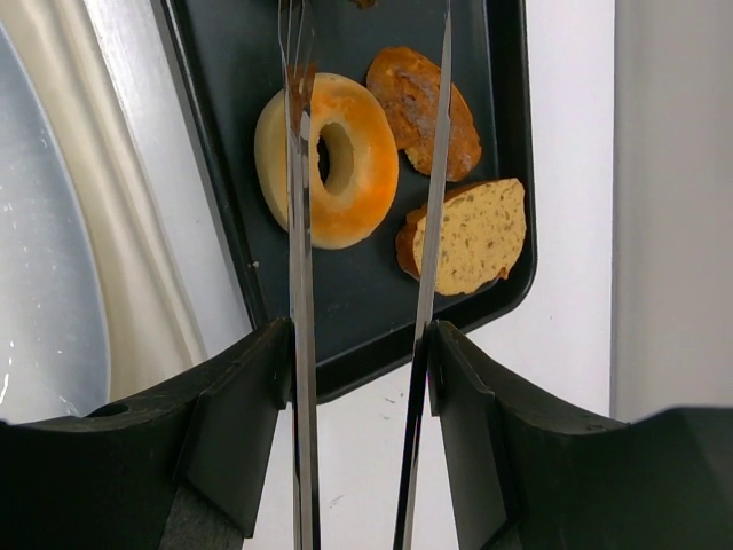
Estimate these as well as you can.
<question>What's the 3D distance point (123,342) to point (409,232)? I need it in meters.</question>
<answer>0.184 m.</answer>
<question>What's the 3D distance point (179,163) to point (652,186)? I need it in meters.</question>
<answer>0.431 m.</answer>
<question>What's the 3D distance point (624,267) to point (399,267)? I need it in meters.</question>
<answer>0.305 m.</answer>
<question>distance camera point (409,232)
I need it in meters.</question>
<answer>0.309 m.</answer>
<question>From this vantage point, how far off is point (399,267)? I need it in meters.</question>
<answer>0.331 m.</answer>
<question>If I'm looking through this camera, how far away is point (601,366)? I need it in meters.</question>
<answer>0.514 m.</answer>
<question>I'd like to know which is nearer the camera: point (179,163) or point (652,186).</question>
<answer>Point (179,163).</answer>
